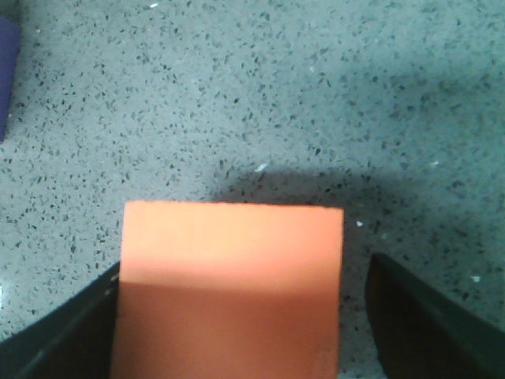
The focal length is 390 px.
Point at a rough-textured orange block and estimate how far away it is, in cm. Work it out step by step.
Position in the image: (229, 286)
Edges: (120, 289), (337, 295)
Span in the image = sqrt((337 - 120)^2 + (295 - 289)^2) = 217 px
Actual span: about 5.5 cm
Distance = focal length * actual span / span in the image = 390 * 5.5 / 217 = 9.9 cm
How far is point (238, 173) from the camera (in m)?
0.168
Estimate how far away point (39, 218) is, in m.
0.184
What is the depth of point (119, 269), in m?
0.105
